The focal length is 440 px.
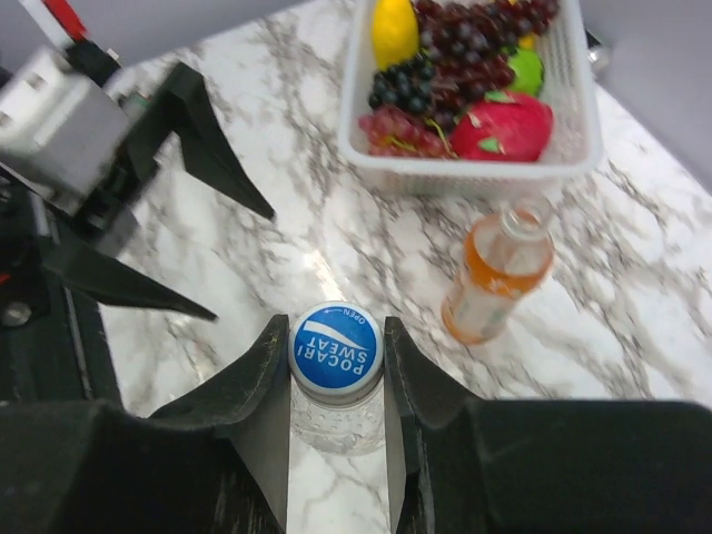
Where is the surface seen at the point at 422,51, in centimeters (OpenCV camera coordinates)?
(6.9, -23.7, 47.3)

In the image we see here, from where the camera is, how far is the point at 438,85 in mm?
474

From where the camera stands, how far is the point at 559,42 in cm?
52.1

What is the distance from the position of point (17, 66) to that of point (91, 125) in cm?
64.6

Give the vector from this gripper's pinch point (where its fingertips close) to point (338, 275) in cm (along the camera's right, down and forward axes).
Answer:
(-1.7, -1.3, 34.9)

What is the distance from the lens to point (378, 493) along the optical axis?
40.3 cm

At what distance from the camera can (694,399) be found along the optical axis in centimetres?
42.4

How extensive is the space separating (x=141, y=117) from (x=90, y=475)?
0.232 metres

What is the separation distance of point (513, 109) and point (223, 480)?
18.73 inches

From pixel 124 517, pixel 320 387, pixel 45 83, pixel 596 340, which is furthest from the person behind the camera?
pixel 596 340

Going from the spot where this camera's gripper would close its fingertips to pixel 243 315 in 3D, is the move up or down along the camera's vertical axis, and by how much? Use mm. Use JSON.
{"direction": "down", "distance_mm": 31}

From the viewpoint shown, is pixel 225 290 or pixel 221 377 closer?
pixel 221 377

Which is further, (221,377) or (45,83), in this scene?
(45,83)

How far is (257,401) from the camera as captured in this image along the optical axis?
0.290 feet

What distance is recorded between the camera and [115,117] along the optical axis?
0.179 meters

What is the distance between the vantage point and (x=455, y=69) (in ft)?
1.632

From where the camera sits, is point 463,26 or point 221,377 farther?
point 463,26

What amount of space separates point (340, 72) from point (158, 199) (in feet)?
1.023

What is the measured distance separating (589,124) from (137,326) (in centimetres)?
52.6

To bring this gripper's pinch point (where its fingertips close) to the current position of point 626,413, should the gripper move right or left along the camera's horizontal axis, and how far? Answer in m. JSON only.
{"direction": "right", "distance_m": 0.027}

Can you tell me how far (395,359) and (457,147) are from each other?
1.364 ft

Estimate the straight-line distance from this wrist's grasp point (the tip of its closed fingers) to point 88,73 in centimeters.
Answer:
14.6

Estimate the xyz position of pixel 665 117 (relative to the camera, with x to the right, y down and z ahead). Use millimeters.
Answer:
(383, -189, 538)

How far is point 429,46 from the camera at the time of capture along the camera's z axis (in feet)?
1.651

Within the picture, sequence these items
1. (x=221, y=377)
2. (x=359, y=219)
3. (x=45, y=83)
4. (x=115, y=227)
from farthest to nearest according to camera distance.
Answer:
(x=359, y=219)
(x=115, y=227)
(x=45, y=83)
(x=221, y=377)

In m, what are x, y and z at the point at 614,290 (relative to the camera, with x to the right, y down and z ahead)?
(0.280, 0.024, 0.474)

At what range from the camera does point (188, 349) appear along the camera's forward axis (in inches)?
18.49
